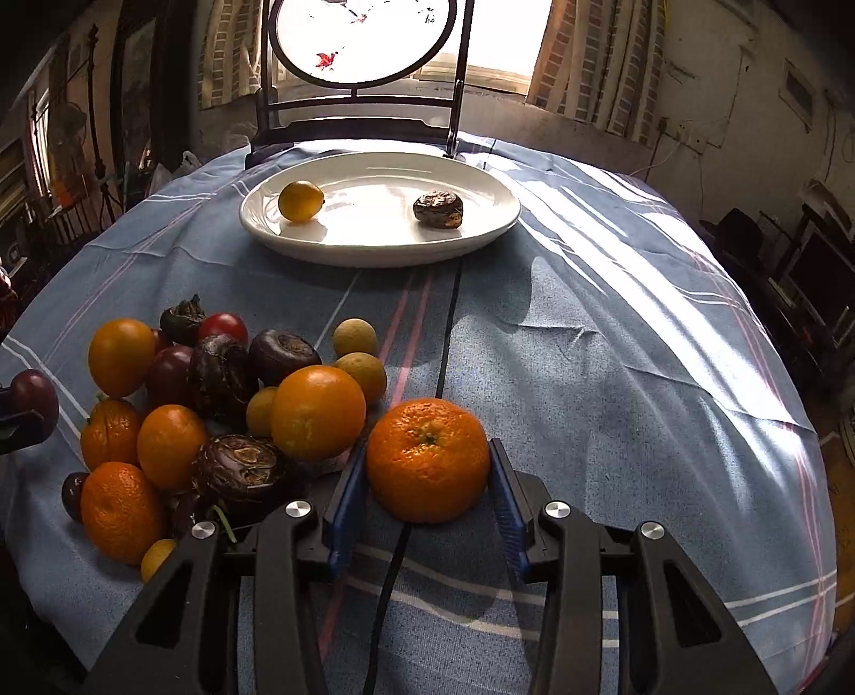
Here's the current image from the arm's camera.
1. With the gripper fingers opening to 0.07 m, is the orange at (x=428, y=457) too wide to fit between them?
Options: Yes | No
No
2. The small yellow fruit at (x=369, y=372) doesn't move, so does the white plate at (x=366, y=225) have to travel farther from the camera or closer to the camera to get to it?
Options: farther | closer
closer
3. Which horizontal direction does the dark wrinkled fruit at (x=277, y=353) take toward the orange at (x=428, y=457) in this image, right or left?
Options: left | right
right
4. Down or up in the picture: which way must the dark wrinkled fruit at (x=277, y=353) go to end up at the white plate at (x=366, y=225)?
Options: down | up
up
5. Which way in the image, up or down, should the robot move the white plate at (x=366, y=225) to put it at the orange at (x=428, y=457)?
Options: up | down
down
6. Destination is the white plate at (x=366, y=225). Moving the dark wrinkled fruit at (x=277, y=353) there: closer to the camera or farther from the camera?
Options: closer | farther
farther
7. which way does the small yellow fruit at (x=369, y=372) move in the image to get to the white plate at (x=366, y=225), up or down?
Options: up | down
up
